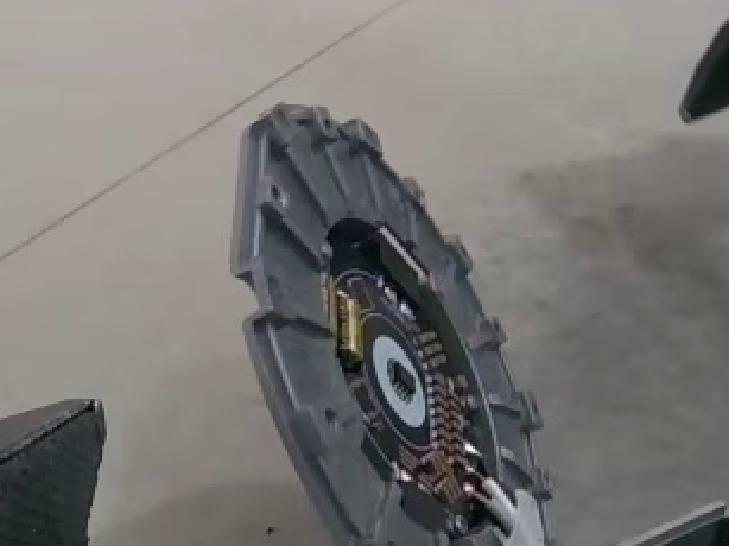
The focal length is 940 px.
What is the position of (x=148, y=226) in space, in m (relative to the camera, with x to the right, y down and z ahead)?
(-0.076, -0.016, 0.332)

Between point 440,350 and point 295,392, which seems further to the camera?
point 440,350

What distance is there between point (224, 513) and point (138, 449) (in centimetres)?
3.4

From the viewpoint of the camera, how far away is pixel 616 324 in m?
0.256

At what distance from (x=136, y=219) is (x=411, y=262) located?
0.193 metres

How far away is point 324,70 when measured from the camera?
1.475 ft

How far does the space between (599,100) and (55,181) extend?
218 mm

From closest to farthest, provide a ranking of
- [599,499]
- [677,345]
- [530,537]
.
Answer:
[530,537], [599,499], [677,345]

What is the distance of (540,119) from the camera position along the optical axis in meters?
0.371

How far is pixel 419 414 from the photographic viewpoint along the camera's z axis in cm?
14.6

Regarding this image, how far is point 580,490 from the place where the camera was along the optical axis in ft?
0.673

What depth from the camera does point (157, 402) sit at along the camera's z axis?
247 millimetres

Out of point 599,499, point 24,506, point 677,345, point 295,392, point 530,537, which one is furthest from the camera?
point 677,345

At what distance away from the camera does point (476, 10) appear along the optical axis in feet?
1.638

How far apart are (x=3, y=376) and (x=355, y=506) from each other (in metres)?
0.190

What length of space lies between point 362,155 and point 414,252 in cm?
2.0

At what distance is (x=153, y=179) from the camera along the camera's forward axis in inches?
14.35

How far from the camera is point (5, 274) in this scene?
0.314 meters

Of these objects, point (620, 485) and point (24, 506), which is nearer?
point (24, 506)

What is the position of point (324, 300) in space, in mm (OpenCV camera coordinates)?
(-5, 4, 128)

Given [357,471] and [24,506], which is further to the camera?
[357,471]

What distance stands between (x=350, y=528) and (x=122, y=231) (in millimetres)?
247

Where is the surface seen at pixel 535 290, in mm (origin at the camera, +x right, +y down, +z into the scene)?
(49, 5, 273)
